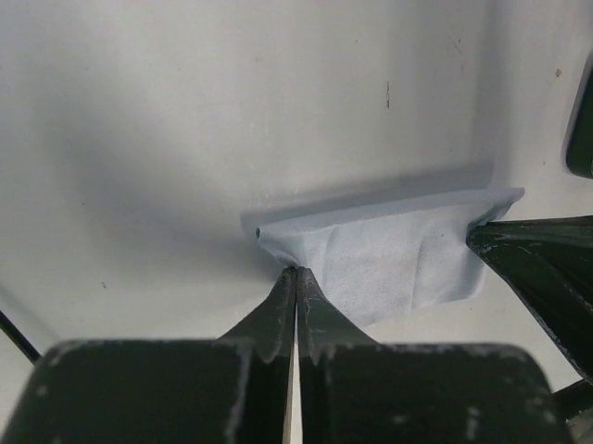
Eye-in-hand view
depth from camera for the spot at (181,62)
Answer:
Close to 0.112 m.
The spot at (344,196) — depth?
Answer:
Approximately 0.152 m.
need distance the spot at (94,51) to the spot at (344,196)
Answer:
roughly 0.100 m
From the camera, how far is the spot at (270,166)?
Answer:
Looks like 0.135 m.
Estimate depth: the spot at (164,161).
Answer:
Looks like 0.119 m.
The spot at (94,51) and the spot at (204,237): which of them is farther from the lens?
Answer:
the spot at (204,237)
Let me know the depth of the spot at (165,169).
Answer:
Close to 0.120 m.
